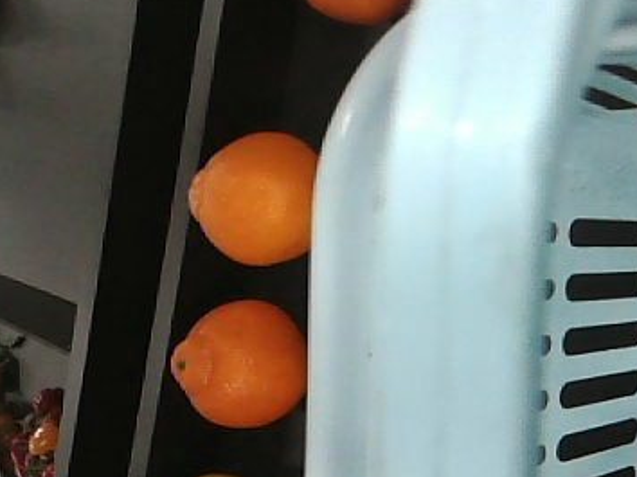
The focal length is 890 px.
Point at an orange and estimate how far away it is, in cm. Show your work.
Position in the image: (251, 198)
Opposite edges: (246, 263), (257, 132)
Size in the image = sqrt((257 - 246)^2 + (263 - 132)^2) = 131 px
True size ≈ 9.1 cm
Distance from the camera = focal length * true size / size in the image = 890 * 9.1 / 131 = 61.8 cm
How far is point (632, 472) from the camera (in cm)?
31.3
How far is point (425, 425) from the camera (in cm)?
7.5
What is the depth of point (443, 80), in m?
0.076
